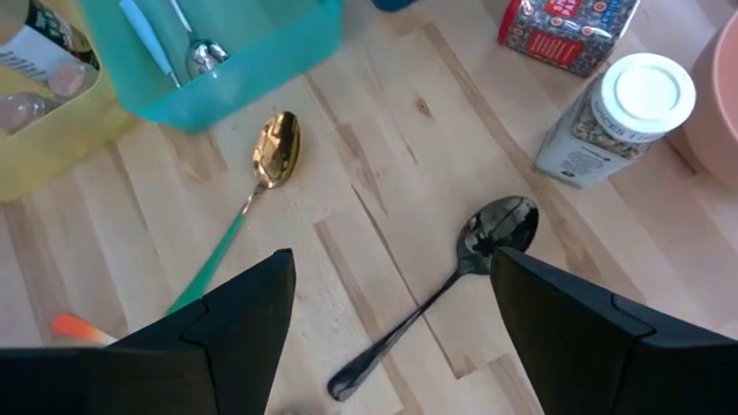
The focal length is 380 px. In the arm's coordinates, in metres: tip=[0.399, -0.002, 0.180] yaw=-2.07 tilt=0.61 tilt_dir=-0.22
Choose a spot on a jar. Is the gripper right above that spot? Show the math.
Jar: at (637, 103)
Going straight down, the gripper lands at: (424, 282)
Error right in the image ≈ 0.112 m
Error up in the image ≈ 0.086 m
Image right, in the arm's axes = (cos(yaw), sin(yaw)) = (cos(-2.07), sin(-2.07)) = (-0.479, -0.878)
Image up, in the arm's axes = (-sin(yaw), cos(yaw)) = (0.878, -0.479)
Move = error right × image right + error up × image up = 0.112 × (-0.479, -0.878) + 0.086 × (0.878, -0.479) = (0.022, -0.140) m
New position = tip + move = (0.399, -0.002) + (0.022, -0.140) = (0.421, -0.142) m
Distance to move = √(0.022² + (-0.140)²) = 0.142 m
Lined up (within 0.02 m)? 0.142 ≥ 0.02, so no
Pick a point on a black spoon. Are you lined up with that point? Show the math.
Black spoon: at (503, 225)
Going straight down, the gripper lands at: (424, 282)
Error right in the image ≈ 0.056 m
Error up in the image ≈ 0.040 m
Image right, in the arm's axes = (cos(yaw), sin(yaw)) = (cos(-2.07), sin(-2.07)) = (-0.479, -0.878)
Image up, in the arm's axes = (-sin(yaw), cos(yaw)) = (0.878, -0.479)
Move = error right × image right + error up × image up = 0.056 × (-0.479, -0.878) + 0.040 × (0.878, -0.479) = (0.008, -0.068) m
New position = tip + move = (0.399, -0.002) + (0.008, -0.068) = (0.407, -0.070) m
Distance to move = √(0.008² + (-0.068)²) = 0.068 m
Lined up (within 0.02 m)? 0.068 ≥ 0.02, so no
